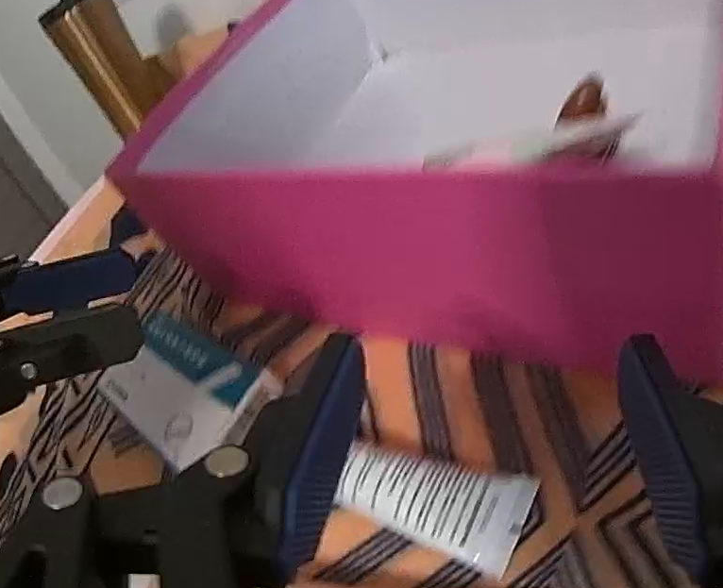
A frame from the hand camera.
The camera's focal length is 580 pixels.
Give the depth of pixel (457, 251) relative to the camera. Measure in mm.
173 mm
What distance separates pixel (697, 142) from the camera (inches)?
9.3 in
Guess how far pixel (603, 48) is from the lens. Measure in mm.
312 mm
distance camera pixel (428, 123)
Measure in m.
0.353 m
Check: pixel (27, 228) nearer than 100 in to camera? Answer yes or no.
yes
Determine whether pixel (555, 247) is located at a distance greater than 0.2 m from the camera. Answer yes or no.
no
